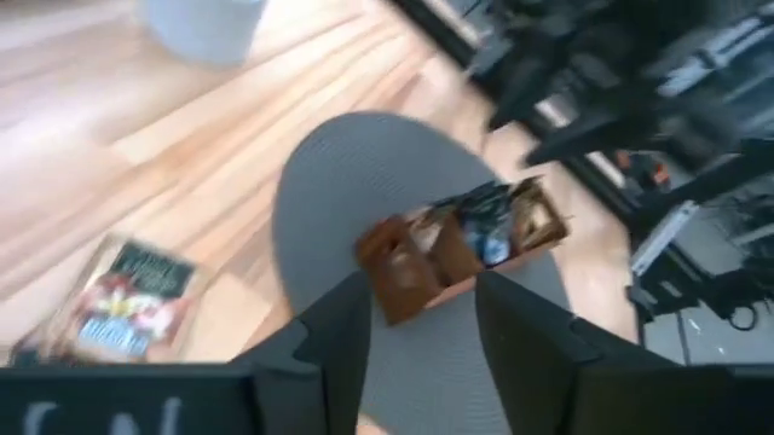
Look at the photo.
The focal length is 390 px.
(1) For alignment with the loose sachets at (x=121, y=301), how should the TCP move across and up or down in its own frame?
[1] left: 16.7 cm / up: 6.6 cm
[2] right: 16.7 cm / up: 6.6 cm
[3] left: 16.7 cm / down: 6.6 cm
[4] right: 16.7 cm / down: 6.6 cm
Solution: 3
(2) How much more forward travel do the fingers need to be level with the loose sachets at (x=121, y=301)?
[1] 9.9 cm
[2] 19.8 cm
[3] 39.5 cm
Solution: 1
